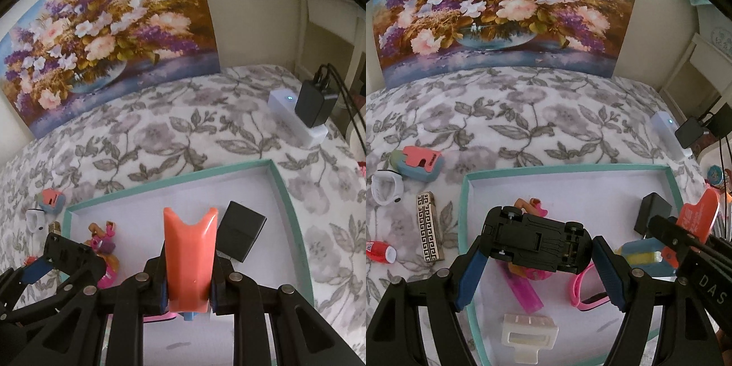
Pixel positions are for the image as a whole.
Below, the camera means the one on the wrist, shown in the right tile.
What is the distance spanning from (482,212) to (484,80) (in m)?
0.264

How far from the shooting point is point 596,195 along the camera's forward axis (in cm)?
21.0

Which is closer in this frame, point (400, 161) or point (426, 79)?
point (400, 161)

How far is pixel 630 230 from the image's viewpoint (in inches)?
7.85

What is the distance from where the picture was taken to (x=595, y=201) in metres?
0.207

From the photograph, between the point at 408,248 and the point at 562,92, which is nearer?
the point at 408,248

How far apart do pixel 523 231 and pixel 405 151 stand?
0.687ft

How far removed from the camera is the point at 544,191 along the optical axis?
0.200 metres

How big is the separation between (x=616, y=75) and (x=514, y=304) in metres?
0.580

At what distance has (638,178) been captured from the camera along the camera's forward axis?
23.6 centimetres

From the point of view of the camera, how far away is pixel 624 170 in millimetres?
218

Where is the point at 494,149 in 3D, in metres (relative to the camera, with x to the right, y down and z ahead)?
(-0.071, -0.046, 0.218)

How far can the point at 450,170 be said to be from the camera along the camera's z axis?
0.195 m

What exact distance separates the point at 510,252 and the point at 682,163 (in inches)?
14.72

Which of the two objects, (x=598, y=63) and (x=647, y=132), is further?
(x=598, y=63)

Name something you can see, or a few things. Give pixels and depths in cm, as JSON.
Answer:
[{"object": "teal tray", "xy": [568, 168], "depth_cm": 19.3}]

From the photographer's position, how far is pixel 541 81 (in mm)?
303

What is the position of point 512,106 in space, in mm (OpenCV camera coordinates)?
(-58, -126, 258)
